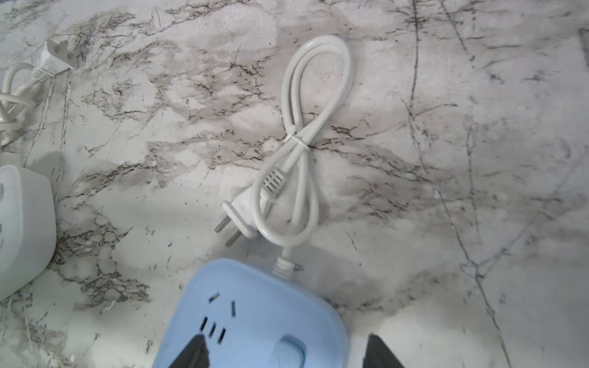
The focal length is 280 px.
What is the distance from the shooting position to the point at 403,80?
19.6 cm

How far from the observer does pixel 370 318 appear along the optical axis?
6.23 inches

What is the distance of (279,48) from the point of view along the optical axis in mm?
234

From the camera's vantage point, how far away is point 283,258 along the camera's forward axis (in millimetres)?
177

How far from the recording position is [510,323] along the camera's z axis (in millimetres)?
141

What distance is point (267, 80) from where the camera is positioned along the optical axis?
0.748 feet

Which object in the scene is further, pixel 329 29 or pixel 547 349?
pixel 329 29

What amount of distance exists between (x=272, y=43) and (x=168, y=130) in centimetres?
11.3

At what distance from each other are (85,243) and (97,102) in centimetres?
13.5

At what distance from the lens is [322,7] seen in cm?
23.4

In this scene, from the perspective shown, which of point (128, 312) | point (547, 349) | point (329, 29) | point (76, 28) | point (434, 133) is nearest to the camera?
point (547, 349)

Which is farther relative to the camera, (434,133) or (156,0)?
(156,0)

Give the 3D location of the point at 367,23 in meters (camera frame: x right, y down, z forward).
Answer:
(0.055, -0.113, 0.217)

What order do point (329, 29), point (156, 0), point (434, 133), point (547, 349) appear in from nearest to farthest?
point (547, 349)
point (434, 133)
point (329, 29)
point (156, 0)

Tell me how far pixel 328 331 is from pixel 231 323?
0.053 m

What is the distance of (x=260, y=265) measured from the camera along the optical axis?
0.185 meters

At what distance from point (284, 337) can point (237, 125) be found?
0.149 meters

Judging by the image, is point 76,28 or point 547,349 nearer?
point 547,349

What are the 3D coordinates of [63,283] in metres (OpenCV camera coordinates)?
(-0.192, 0.077, 0.225)

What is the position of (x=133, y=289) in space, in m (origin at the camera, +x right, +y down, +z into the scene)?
(-0.121, 0.074, 0.205)

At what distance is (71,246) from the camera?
0.234 metres

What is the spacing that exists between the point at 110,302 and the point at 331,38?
0.251m

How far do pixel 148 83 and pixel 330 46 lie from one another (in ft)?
0.574
